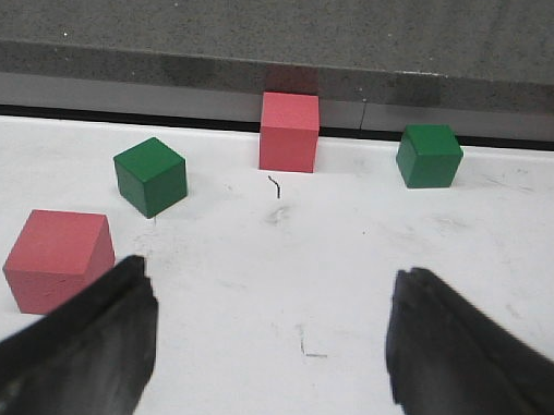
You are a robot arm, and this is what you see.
Which lies at the greater depth: the spot at 69,407 or the spot at 38,285? spot at 38,285
Camera-to-spot at 131,171 range? (Unit: metres) 0.492
what is distance between the spot at 253,163 and the spot at 131,171
(Unit: metres) 0.141
How far into the scene is the spot at 212,137, counting from the camera? (Unit: metres) 0.609
How far off is the spot at 189,135 from whoever took this picture? (Unit: metres) 0.608
